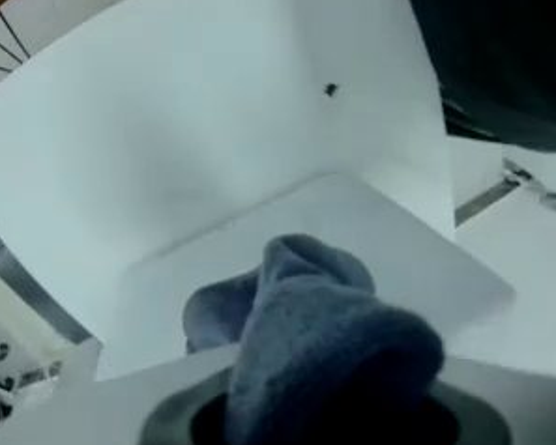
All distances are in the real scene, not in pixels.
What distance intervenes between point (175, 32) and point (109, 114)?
0.11 metres

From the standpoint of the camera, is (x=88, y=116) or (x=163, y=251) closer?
(x=88, y=116)

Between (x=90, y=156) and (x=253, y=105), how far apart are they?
0.19 metres

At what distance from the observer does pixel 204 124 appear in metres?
0.29

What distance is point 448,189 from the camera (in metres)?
0.41

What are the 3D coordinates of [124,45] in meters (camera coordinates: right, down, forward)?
(-0.158, -0.174, 0.233)

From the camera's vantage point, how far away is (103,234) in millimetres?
317

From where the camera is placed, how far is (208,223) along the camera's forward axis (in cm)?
34.3

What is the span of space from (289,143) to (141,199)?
0.18 meters

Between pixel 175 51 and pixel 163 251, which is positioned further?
pixel 163 251

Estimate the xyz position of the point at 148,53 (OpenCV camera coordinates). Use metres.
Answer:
(-0.134, -0.168, 0.243)

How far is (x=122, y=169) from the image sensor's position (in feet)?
0.95

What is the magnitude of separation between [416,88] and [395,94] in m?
0.04

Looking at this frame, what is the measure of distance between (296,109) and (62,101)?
10.09 inches

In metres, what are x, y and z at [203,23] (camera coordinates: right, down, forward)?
(-0.080, -0.201, 0.242)

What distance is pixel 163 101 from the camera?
0.27 m

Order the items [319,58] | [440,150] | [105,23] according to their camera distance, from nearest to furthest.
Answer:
1. [105,23]
2. [319,58]
3. [440,150]

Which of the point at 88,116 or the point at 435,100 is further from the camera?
the point at 435,100

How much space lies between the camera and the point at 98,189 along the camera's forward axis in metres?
0.29

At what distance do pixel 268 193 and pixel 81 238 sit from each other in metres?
0.24

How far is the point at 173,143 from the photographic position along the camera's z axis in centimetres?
29.0

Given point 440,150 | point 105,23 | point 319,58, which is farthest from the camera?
point 440,150

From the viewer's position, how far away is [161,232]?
1.097 ft
